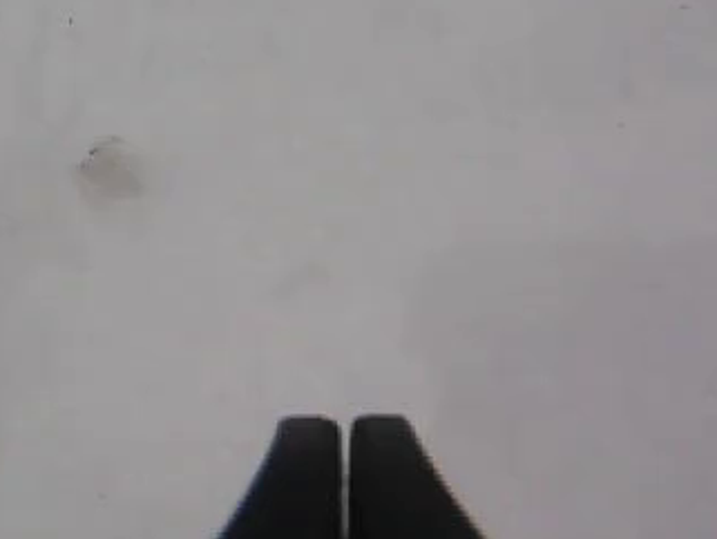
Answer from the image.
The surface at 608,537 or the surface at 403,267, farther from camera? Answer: The surface at 403,267
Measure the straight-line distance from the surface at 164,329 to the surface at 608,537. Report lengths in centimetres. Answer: ~10 centimeters
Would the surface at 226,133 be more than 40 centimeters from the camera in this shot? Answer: No
